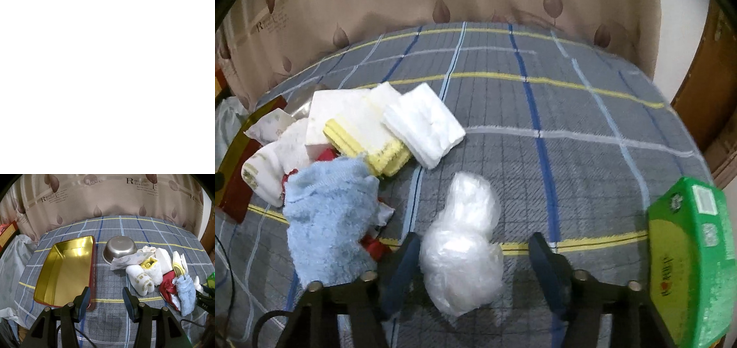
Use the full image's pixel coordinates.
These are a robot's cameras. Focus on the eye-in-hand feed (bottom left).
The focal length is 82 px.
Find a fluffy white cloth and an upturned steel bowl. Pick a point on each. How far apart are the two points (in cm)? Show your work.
Fluffy white cloth: at (154, 273), depth ≈ 17.0 cm
Upturned steel bowl: at (119, 250), depth ≈ 23.0 cm
Difference in the image plane ≈ 9.8 cm
Depth difference = 23.0 − 17.0 = 6.0 cm
Straight-line distance = √(difference in the image plane² + depth difference²) = √(9.8² + 6.0²) = 11.5 cm
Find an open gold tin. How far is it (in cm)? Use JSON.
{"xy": [64, 270], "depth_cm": 25.6}
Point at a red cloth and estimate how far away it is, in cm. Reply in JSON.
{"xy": [167, 283], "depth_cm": 15.0}
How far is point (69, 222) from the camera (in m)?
0.482
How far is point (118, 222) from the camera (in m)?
0.402
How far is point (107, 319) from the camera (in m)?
0.161
